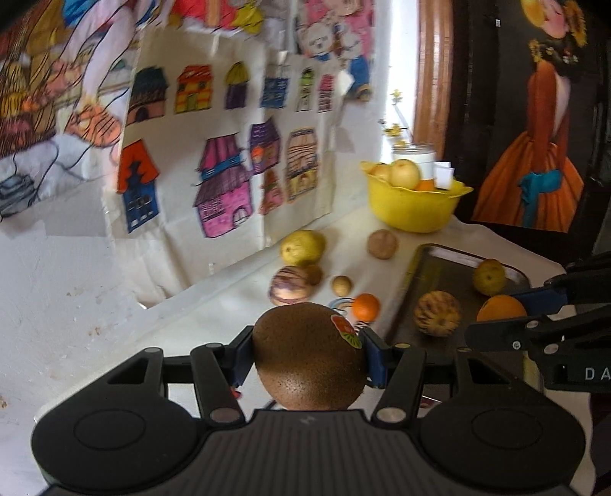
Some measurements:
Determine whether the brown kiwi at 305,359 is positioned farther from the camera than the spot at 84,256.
no

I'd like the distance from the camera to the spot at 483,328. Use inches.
5.3

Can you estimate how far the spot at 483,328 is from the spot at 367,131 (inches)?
19.7

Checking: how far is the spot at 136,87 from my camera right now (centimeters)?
15.8

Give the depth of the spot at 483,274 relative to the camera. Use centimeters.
33.2

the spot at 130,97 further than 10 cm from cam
yes

